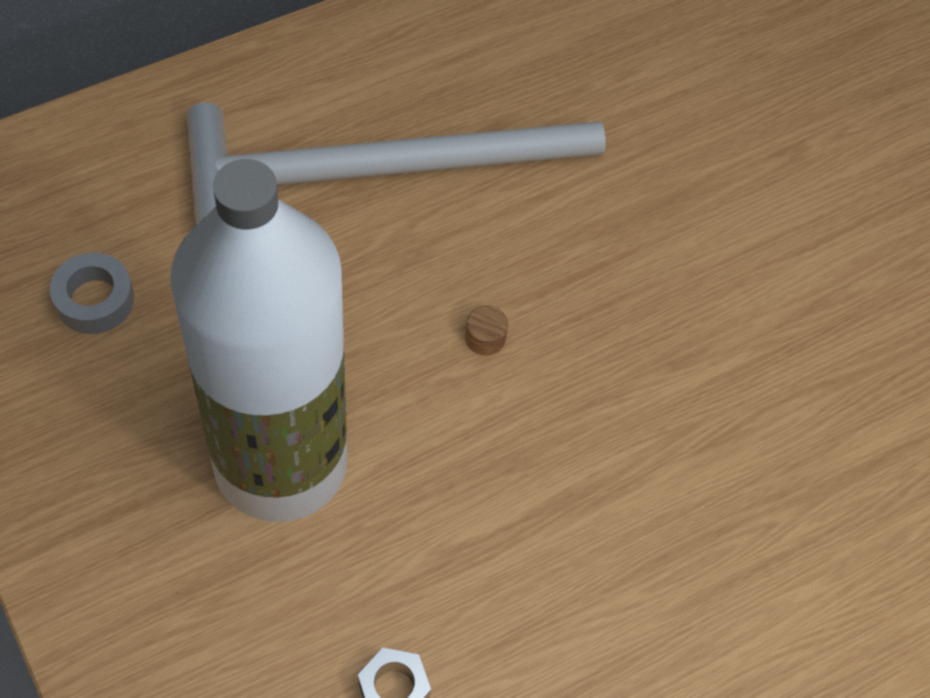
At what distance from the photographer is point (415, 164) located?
1055 mm

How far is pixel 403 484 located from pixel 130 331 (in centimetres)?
21.9

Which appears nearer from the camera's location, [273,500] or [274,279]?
[274,279]

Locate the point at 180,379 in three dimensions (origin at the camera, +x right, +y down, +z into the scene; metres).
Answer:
(-0.192, 0.021, 0.980)

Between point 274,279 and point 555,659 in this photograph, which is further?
point 555,659

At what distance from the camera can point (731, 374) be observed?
100.6 centimetres

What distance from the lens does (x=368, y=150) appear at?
3.443 feet

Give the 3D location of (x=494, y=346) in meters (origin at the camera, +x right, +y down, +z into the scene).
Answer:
(0.020, -0.002, 0.991)

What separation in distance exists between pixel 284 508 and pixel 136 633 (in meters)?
0.118

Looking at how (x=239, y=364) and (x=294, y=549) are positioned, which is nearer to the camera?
(x=239, y=364)

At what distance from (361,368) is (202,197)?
169 mm

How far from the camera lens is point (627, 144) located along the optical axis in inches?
43.21

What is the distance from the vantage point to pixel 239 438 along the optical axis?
2.724 ft

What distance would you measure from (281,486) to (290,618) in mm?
86

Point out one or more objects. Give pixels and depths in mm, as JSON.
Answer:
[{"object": "bottle", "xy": [264, 346], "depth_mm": 732}]

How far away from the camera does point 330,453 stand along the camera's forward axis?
2.904 ft

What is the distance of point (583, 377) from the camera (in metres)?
0.998

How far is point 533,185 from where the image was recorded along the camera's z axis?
3.524 ft
